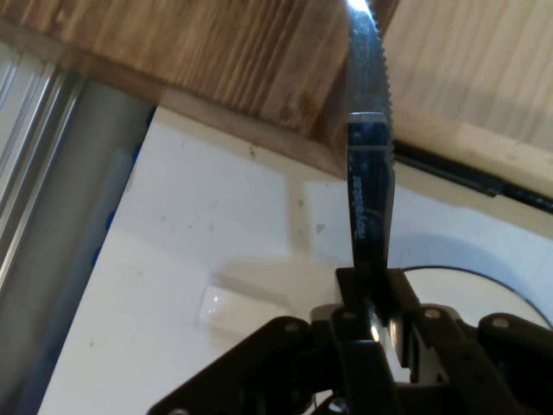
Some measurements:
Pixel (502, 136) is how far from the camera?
Around 30 centimeters
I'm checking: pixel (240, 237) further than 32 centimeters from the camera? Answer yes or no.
Yes
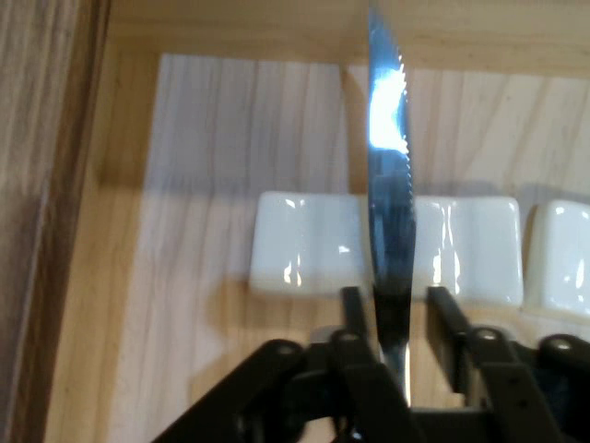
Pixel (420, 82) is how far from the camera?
Around 25 centimeters
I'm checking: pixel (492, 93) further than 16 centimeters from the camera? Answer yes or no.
Yes
